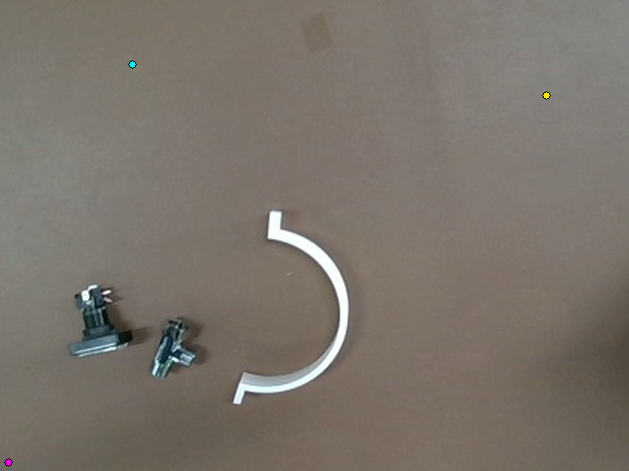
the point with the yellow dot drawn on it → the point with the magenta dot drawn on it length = 26 in
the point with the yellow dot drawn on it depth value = 21 in
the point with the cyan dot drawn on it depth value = 22 in
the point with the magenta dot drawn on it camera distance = 24 in
